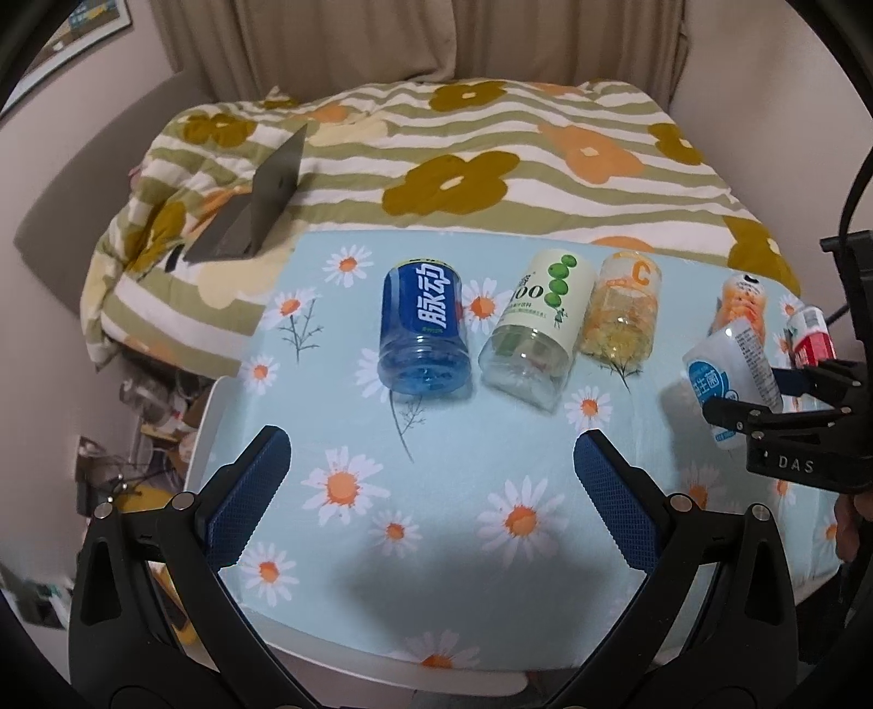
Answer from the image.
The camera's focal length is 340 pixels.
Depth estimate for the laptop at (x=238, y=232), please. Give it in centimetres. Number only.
67.6
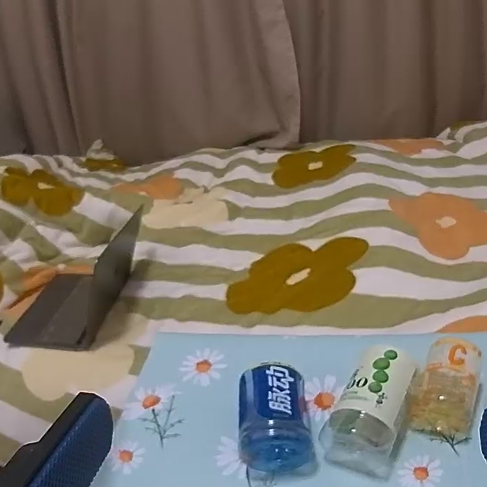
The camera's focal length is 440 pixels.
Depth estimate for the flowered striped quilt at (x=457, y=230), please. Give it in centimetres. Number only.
100.4
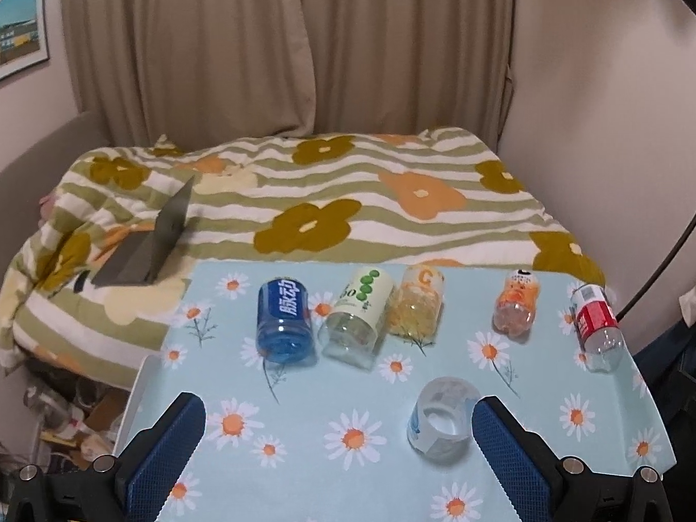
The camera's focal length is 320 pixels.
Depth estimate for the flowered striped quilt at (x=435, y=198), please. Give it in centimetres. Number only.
97.1
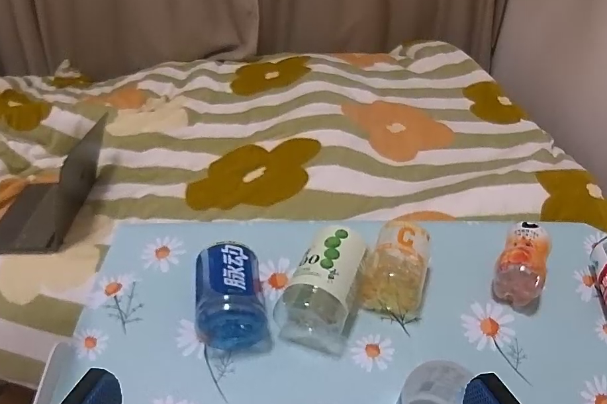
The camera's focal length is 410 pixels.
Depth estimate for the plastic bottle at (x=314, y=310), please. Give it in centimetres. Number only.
35.4
